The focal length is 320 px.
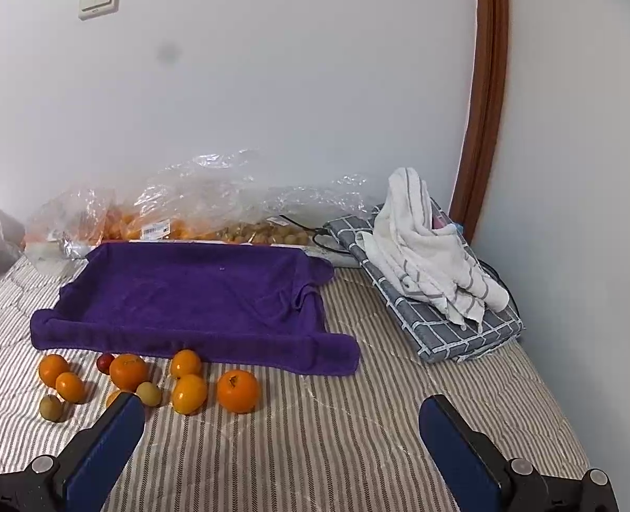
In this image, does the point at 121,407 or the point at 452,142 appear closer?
the point at 121,407

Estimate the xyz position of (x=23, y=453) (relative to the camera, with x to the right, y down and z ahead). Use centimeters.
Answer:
(-27.4, 17.6, 16.6)

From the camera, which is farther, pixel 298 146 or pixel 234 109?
pixel 298 146

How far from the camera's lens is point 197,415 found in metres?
0.264

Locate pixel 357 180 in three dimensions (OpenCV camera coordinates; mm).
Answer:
(78, -135, 568)

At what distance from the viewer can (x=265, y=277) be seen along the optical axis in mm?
469

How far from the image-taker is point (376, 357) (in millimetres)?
365

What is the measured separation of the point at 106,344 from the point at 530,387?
1.791 feet

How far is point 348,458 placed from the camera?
24.7cm

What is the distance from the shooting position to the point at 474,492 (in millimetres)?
62

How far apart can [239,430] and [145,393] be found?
0.316ft

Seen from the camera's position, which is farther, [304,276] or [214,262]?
[214,262]

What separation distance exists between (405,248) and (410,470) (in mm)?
302

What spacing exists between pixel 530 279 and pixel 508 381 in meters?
0.252

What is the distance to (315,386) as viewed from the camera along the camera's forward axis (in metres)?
0.317

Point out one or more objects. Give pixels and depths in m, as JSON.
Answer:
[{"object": "wall", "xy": [276, 103], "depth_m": 0.563}, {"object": "plastic bags", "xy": [223, 187], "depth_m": 0.558}]

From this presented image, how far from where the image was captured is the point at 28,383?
0.239 m

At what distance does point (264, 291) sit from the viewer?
17.33 inches
